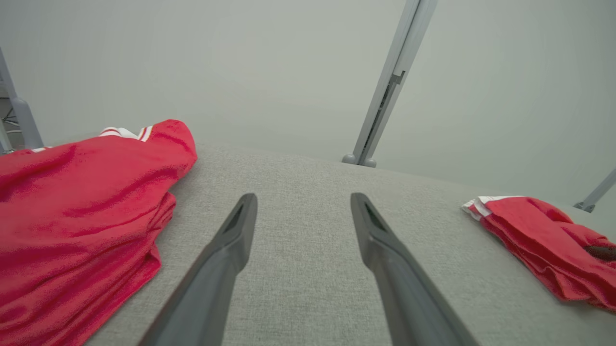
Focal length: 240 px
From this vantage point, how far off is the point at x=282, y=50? roughly 589 mm
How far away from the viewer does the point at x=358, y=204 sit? roughly 95 mm
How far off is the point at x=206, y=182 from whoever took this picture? roughly 264 mm
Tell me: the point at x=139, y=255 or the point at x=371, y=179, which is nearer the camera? the point at x=139, y=255
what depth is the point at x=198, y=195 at roughly 240 mm
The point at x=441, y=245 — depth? roughly 246 mm
